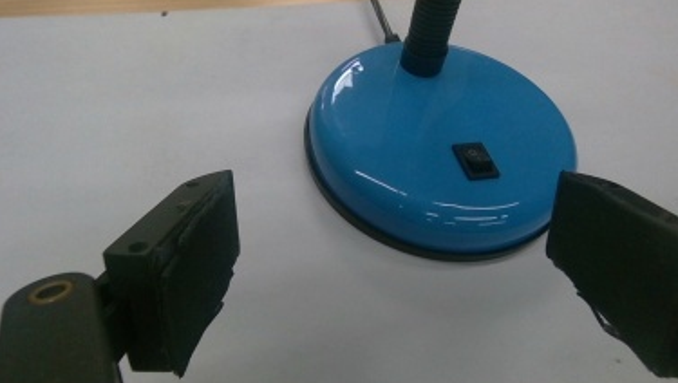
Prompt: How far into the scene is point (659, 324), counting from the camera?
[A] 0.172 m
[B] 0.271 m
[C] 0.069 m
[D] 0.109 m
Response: C

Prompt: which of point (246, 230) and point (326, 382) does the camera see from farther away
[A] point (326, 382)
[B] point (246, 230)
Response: B

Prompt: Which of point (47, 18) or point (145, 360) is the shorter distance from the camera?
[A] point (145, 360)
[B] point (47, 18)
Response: A

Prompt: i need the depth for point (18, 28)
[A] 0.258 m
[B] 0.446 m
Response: A

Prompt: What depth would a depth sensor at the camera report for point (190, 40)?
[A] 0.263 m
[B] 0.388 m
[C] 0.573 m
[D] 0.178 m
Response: A

